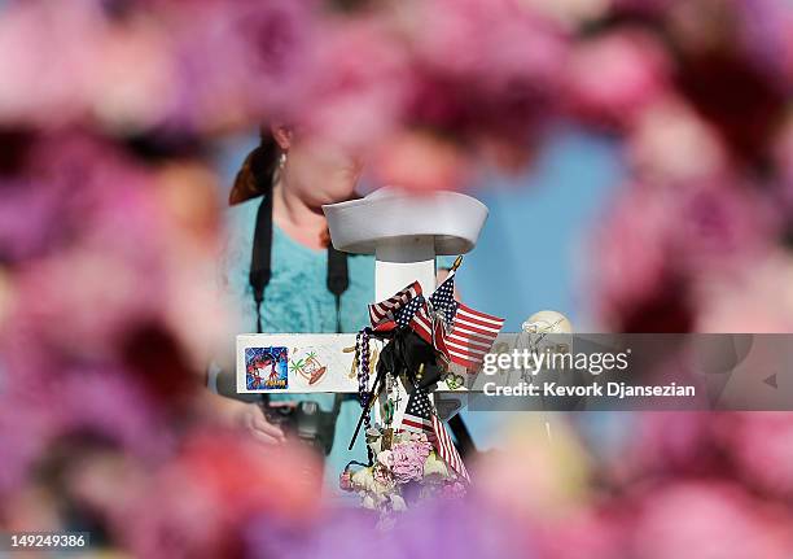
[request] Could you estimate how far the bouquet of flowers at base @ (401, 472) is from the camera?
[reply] Around 2.60 metres.
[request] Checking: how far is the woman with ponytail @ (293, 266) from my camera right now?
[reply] Around 2.64 metres.
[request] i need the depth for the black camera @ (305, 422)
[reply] Around 2.59 metres.
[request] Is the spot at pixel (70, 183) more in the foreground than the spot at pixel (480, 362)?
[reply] Yes.
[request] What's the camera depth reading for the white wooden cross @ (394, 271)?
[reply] Around 2.62 metres.
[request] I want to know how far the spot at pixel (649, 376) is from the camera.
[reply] Around 2.45 metres.
